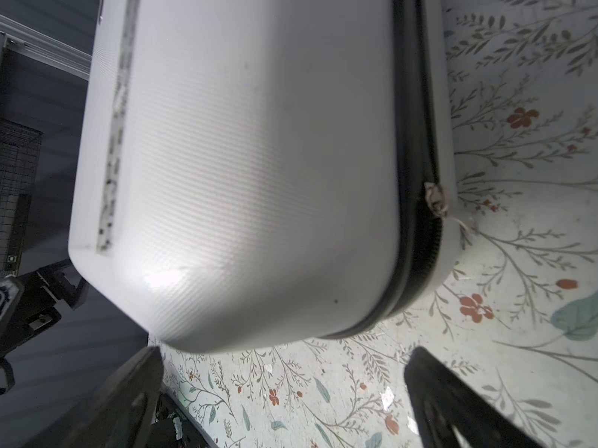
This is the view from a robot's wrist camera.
The range from the camera to the spot at 281,395 is 308 millimetres.
From the viewpoint of this photo, the spot at 319,37 is 73 millimetres away.
The spot at 458,68 sits 208 millimetres from the camera.
The spot at 378,370 lies at roughly 230 millimetres from the camera.
Comparing how far the spot at 501,98 and the spot at 101,221 are from the camera, the farther is the spot at 501,98.
